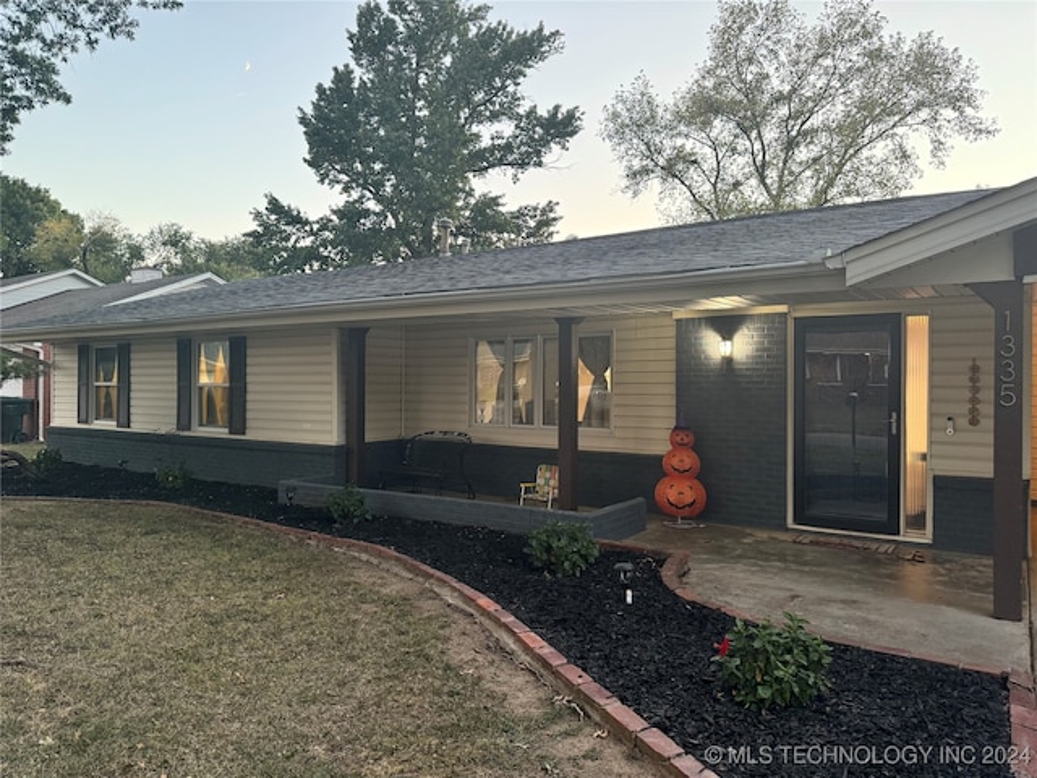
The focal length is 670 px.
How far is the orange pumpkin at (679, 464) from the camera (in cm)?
691.4
